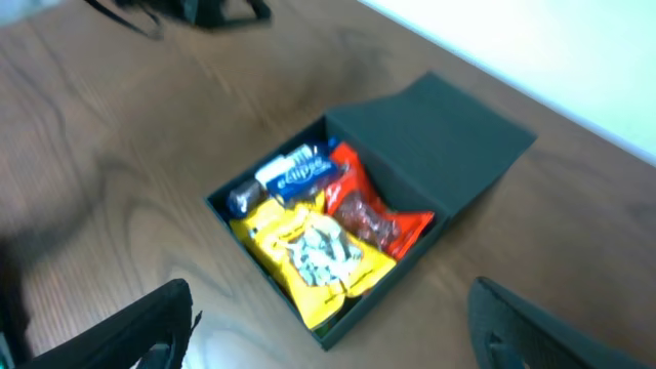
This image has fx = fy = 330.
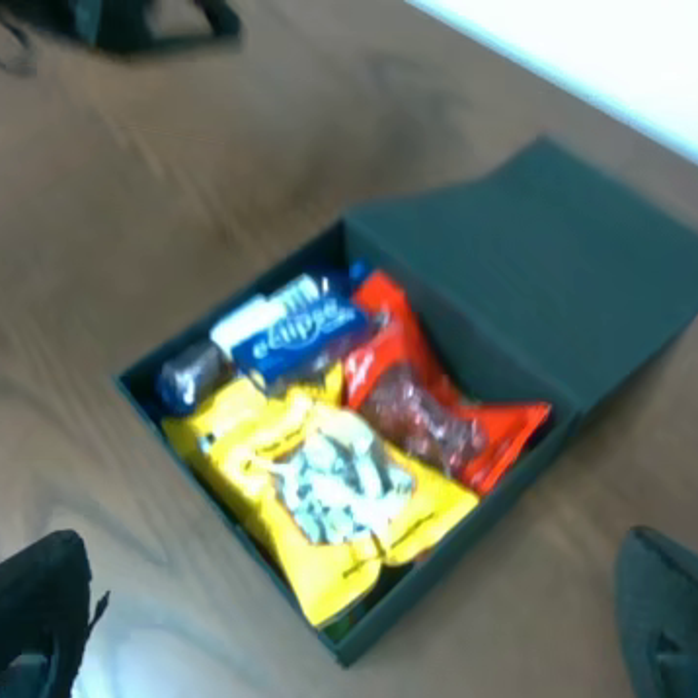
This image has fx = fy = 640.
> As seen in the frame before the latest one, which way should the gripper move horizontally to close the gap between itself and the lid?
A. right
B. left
A
